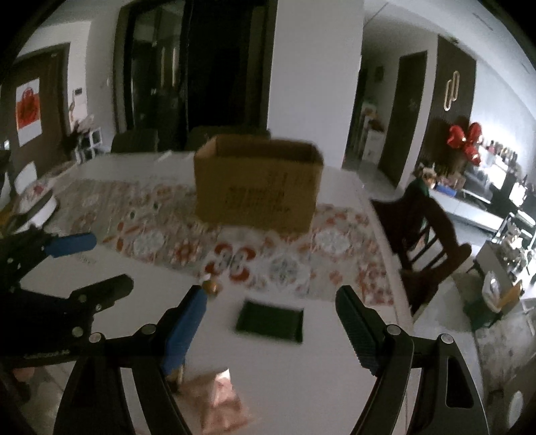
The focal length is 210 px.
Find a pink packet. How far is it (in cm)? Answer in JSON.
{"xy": [224, 402], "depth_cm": 15.2}
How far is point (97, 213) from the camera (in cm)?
42.4
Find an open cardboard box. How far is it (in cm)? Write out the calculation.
Pixel: (258, 184)
Opposite edges: (194, 172), (319, 190)
Apparent span = sqrt((319 - 194)^2 + (190 - 172)^2) = 126 px
Actual span ≈ 22.6 cm
Distance from the camera = focal length * actual span / apparent span = 210 * 22.6 / 126 = 37.7 cm
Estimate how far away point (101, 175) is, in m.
0.622
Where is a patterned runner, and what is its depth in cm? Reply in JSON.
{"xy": [141, 214], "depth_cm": 43.3}
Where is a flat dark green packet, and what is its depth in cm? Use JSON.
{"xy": [270, 321], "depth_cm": 25.3}
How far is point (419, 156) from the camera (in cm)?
188.4
